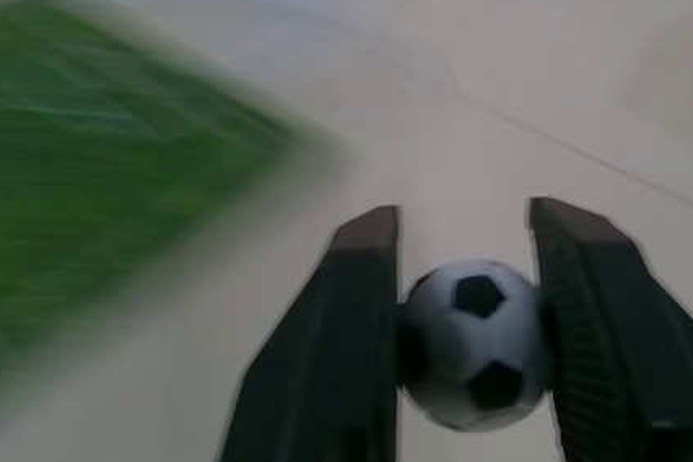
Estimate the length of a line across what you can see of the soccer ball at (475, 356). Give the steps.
Real size: about 2.1 cm
Edge pixels: (475, 259), (475, 431)
Apparent size = 431 - 259 = 172 px
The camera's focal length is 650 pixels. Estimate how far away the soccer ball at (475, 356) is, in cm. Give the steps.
Depth = focal length * real size / apparent size = 650 * 2.1 / 172 = 7.9 cm
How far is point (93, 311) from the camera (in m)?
0.164
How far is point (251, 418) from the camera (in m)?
0.061
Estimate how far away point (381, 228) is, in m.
0.084
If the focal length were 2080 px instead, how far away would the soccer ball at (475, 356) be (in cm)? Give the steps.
Depth = focal length * real size / apparent size = 2080 * 2.1 / 172 = 25.4 cm
